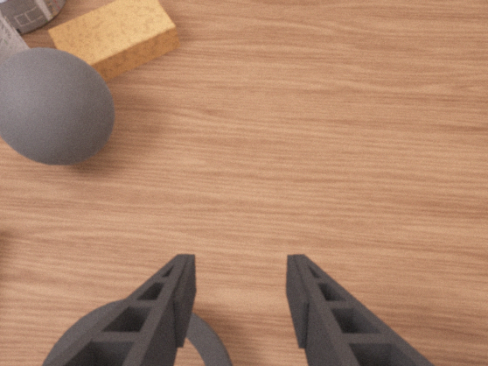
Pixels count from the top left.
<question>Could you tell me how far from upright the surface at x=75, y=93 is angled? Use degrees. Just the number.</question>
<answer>40</answer>
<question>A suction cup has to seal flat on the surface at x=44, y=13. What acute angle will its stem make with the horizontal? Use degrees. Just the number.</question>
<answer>0</answer>
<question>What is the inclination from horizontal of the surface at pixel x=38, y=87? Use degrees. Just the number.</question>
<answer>23</answer>
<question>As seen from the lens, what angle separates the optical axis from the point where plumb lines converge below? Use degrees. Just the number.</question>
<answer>25</answer>
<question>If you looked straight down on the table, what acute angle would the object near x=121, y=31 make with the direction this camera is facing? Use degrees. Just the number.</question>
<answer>61</answer>
